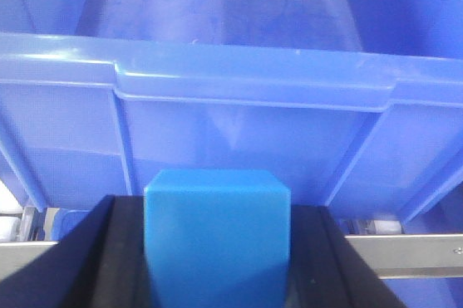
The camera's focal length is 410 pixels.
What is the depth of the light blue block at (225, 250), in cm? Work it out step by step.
True size ≈ 3.3 cm
Edge pixels: (145, 250), (288, 250)
Size in pixels = 288 − 145 = 143 px
Depth = focal length × true size / size in pixels = 410 × 3.3 / 143 = 9.5 cm
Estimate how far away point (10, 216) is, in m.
0.330
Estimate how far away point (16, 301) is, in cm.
6.8
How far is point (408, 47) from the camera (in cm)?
36.3
